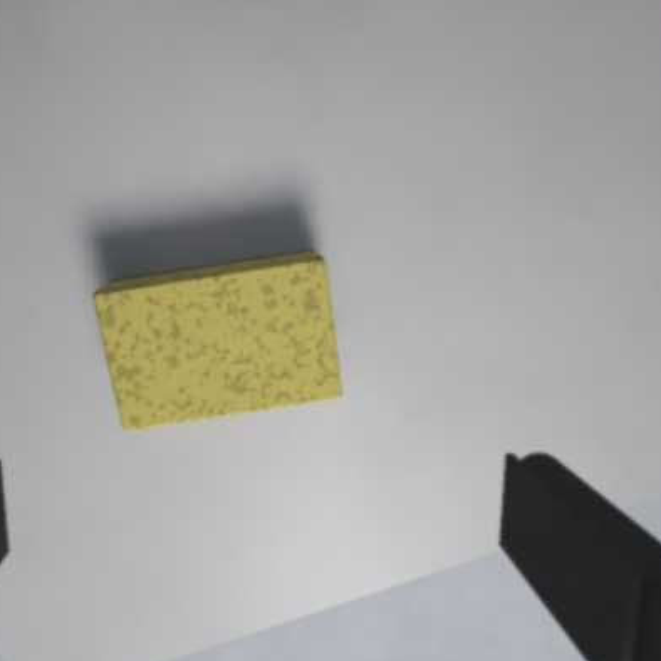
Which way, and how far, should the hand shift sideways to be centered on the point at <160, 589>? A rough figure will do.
left: 2 in
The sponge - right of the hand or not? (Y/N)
N
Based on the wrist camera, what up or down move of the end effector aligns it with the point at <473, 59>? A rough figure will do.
up: 5 in
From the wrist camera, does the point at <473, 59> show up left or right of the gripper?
right
